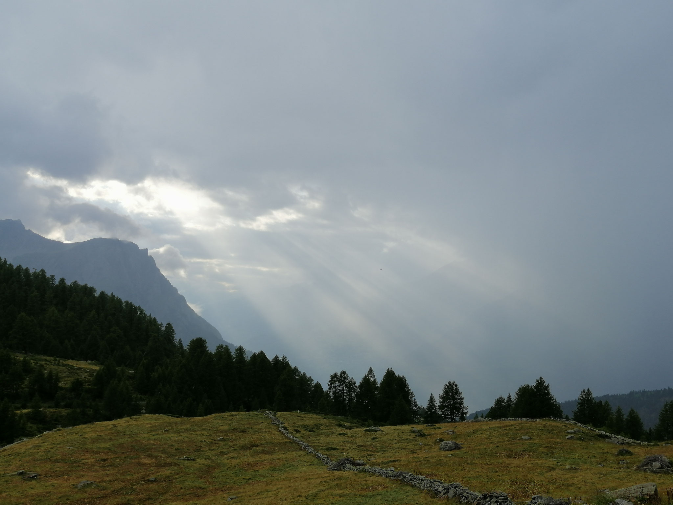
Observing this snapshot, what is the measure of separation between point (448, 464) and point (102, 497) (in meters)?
37.2

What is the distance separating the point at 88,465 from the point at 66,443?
1155 centimetres

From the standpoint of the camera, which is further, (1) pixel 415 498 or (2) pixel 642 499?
(1) pixel 415 498

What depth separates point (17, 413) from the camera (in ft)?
254

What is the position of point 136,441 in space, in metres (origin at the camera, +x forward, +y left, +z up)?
(54.56, 31.52, -29.86)

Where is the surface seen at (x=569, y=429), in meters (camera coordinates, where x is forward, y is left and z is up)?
(56.31, -37.94, -28.89)

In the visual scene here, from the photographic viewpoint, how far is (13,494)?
33.7 m

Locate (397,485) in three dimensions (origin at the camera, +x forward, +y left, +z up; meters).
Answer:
(32.53, -5.77, -21.91)

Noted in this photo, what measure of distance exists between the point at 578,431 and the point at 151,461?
6396 cm

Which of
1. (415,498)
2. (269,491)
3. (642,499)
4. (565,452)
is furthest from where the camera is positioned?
(565,452)

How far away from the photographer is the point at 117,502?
3334 cm

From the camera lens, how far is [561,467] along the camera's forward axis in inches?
1478

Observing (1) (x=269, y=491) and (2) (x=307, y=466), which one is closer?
(1) (x=269, y=491)

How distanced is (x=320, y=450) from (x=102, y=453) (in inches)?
1216

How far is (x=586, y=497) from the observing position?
2512cm

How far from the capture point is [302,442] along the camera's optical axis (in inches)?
2368

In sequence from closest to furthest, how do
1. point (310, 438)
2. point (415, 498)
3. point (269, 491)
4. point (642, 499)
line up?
point (642, 499) < point (415, 498) < point (269, 491) < point (310, 438)

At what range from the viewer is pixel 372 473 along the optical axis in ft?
126

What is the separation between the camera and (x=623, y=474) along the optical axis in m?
33.1

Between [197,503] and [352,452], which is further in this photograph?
[352,452]

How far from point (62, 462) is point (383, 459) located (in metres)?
41.5

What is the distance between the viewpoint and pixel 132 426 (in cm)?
6300

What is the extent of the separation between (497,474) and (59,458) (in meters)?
53.7
